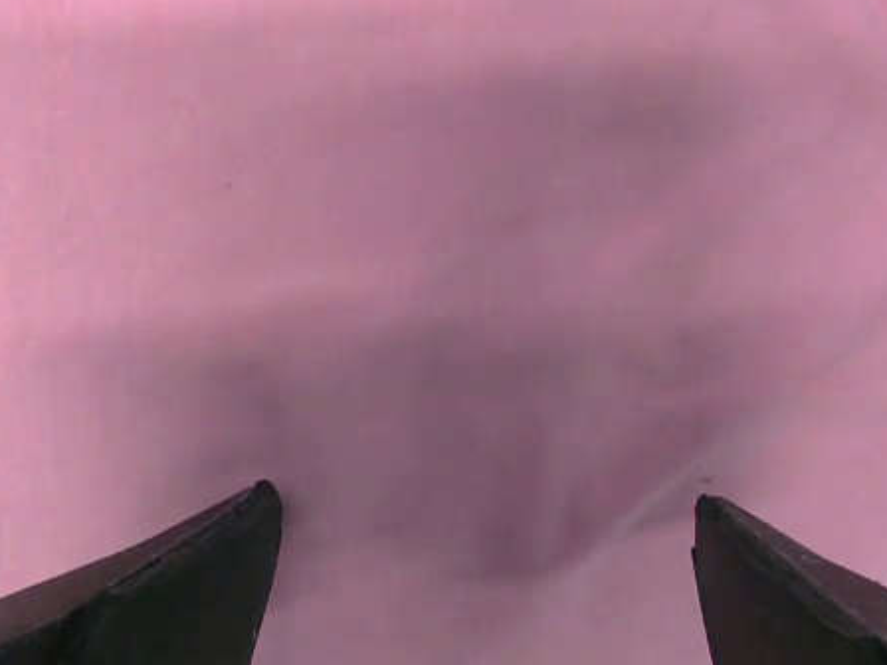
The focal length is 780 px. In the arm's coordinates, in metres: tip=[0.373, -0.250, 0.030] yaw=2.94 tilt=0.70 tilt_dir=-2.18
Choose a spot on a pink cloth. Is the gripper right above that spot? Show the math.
Pink cloth: at (505, 244)
Where the gripper would land: (462, 481)
Offset right in the image: about 0.009 m
Offset up in the image: about 0.049 m
Image right, in the arm's axes = (cos(yaw), sin(yaw)) = (cos(2.94), sin(2.94)) = (-0.980, 0.200)
Image up, in the arm's axes = (-sin(yaw), cos(yaw)) = (-0.200, -0.980)
Move = offset right * image right + offset up * image up = 0.009 * (-0.980, 0.200) + 0.049 * (-0.200, -0.980) = (-0.019, -0.046) m
Goal = tip + move = (0.373, -0.250) + (-0.019, -0.046) = (0.354, -0.296) m
Distance to move = sqrt((-0.019)^2 + (-0.046)^2) = 0.050 m
Lined up (within 0.02 m)? 0.050 >= 0.02, so no
